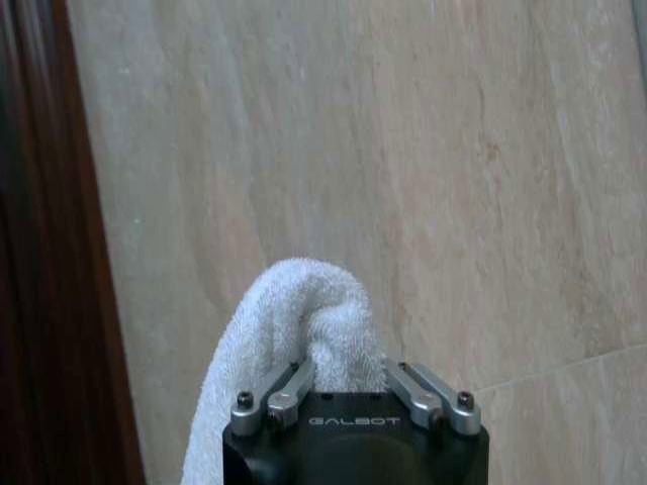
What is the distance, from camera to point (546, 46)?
350mm

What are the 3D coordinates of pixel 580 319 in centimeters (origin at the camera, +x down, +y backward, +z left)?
(6.0, -35.0, -27.2)

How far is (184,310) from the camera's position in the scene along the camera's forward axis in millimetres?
338

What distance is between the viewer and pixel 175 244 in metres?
0.340

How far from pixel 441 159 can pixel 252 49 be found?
0.712ft

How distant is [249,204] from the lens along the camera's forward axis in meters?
0.341

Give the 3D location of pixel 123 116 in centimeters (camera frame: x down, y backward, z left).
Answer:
(-10.1, -34.0, 21.3)

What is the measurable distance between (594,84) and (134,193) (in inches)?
19.52

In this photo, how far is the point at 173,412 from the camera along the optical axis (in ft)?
1.098

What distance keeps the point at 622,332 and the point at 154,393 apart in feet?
1.634

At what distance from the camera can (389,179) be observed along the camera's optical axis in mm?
346

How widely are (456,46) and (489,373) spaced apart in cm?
26.2

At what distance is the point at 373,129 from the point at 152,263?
0.254 m

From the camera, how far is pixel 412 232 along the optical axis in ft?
1.135

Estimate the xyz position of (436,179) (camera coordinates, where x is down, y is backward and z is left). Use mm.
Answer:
(-53, -346, -115)

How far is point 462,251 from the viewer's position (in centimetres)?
34.6

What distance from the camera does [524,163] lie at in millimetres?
349

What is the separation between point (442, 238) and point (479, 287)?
55mm
